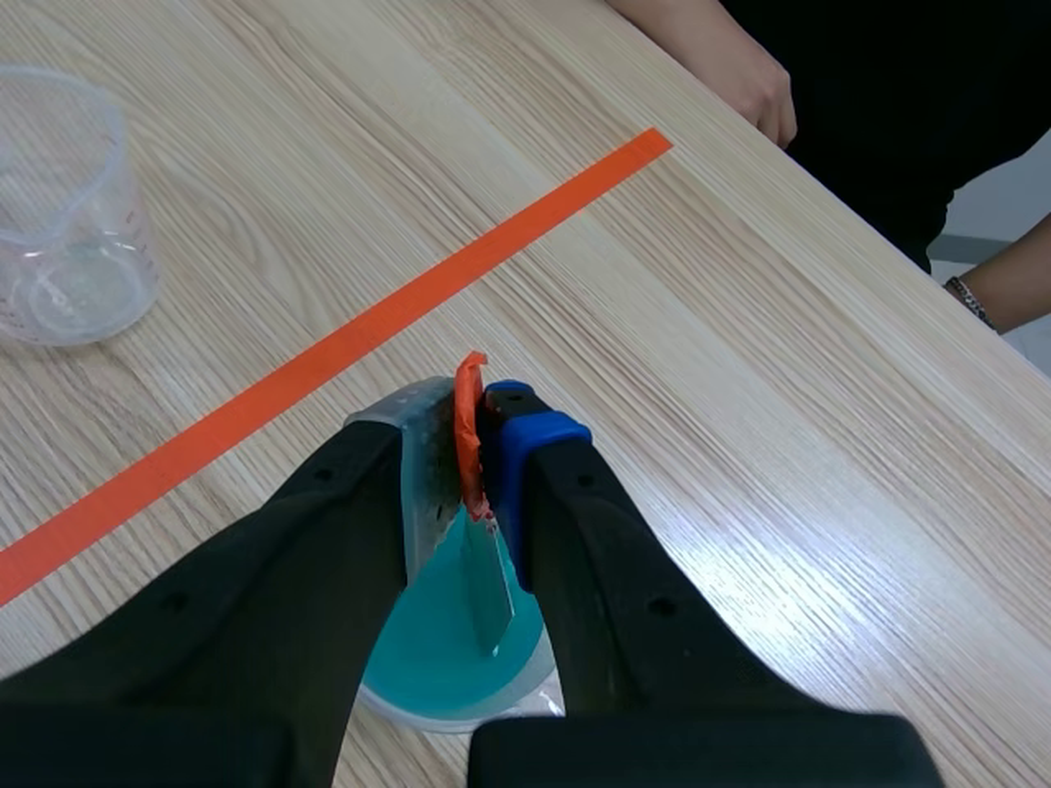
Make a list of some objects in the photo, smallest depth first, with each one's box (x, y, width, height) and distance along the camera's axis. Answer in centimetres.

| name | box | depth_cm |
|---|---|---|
| clear plastic cup | [0, 66, 159, 280] | 25.3 |
| orange tape strip | [0, 130, 672, 476] | 26.0 |

